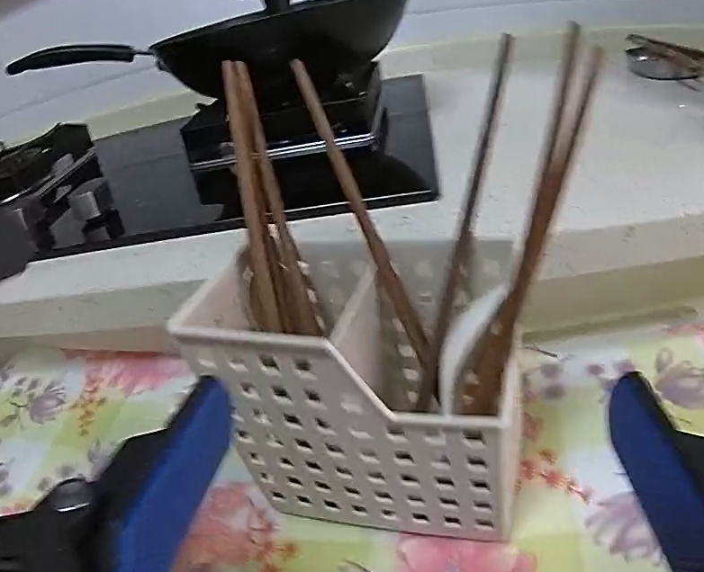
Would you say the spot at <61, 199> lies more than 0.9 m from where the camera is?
no
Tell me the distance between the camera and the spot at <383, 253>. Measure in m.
Depth: 0.274 m.
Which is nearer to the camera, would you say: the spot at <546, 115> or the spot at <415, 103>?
Should be the spot at <546, 115>.
